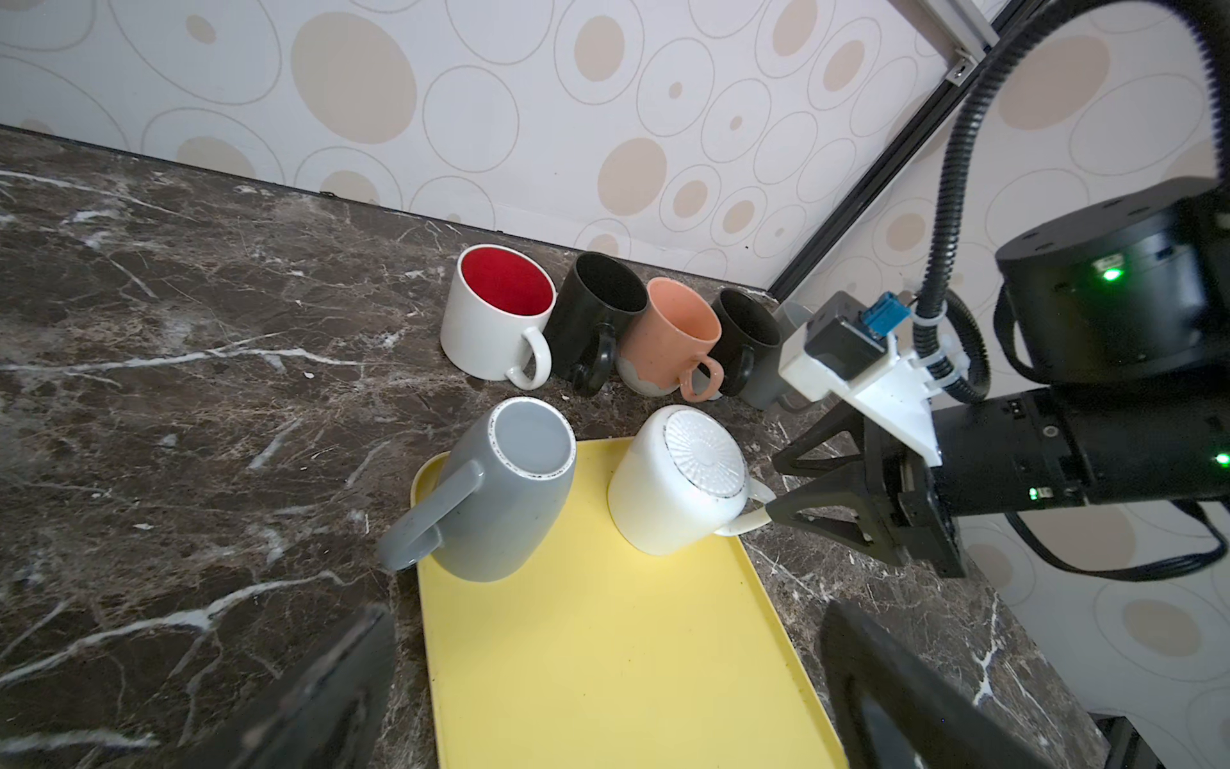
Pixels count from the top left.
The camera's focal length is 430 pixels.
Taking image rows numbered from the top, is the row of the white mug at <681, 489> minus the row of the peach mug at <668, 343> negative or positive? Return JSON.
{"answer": "positive"}
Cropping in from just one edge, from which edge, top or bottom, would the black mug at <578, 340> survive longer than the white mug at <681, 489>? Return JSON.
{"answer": "bottom"}
